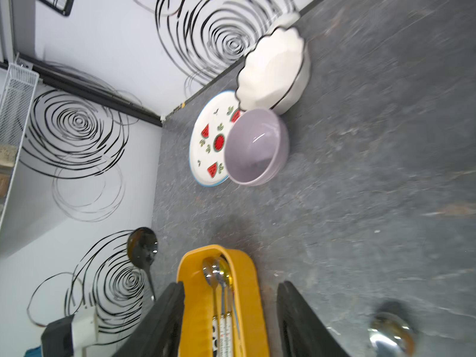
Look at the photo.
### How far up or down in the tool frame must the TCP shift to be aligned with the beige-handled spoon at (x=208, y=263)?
Move the gripper 9.2 in down.

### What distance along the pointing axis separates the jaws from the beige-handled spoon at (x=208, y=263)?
About 8.8 in.

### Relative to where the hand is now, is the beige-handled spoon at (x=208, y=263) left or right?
Left, that's it.

